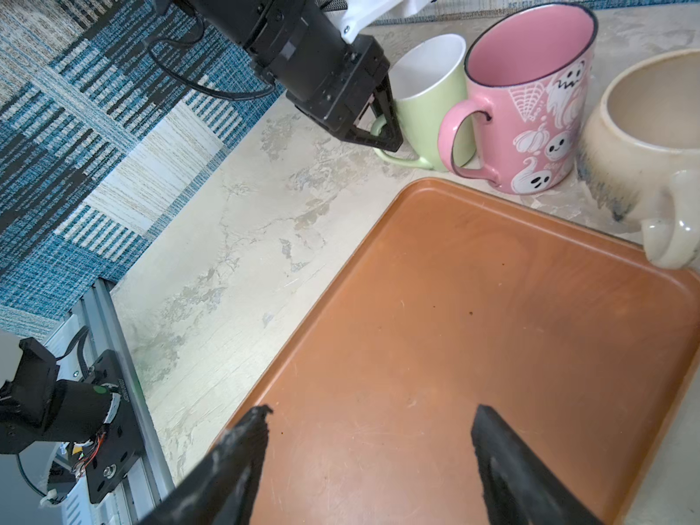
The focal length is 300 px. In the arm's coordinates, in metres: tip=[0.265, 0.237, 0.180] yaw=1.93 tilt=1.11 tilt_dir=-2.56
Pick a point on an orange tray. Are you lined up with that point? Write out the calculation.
Orange tray: at (455, 318)
Going straight down, the gripper lands at: (456, 451)
Gap right in the picture: about 0.016 m
Gap up in the picture: about 0.093 m
Picture right, in the arm's axes = (cos(yaw), sin(yaw)) = (cos(1.93), sin(1.93)) = (-0.352, 0.936)
Picture up, in the arm's axes = (-sin(yaw), cos(yaw)) = (-0.936, -0.352)
Move = gap right * picture right + gap up * picture up = 0.016 * (-0.352, 0.936) + 0.093 * (-0.936, -0.352) = (-0.093, -0.018) m
New position = tip + move = (0.265, 0.237) + (-0.093, -0.018) = (0.172, 0.219) m
Length of the move = sqrt((-0.093)^2 + (-0.018)^2) = 0.095 m
Lined up (within 0.02 m)? 0.095 >= 0.02, so no
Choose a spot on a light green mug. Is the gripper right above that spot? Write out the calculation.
Light green mug: at (428, 91)
Going straight down, the gripper lands at: (456, 451)
Gap right in the picture: about 0.038 m (as if seen from straight overhead; perspective puts the point's pixel left of the landing spot)
Gap up in the picture: about 0.240 m
Picture right, in the arm's axes = (cos(yaw), sin(yaw)) = (cos(1.93), sin(1.93)) = (-0.352, 0.936)
Picture up, in the arm's axes = (-sin(yaw), cos(yaw)) = (-0.936, -0.352)
Move = gap right * picture right + gap up * picture up = 0.038 * (-0.352, 0.936) + 0.240 * (-0.936, -0.352) = (-0.238, -0.049) m
New position = tip + move = (0.265, 0.237) + (-0.238, -0.049) = (0.027, 0.188) m
Length of the move = sqrt((-0.238)^2 + (-0.049)^2) = 0.243 m
Lined up (within 0.02 m)? 0.243 >= 0.02, so no
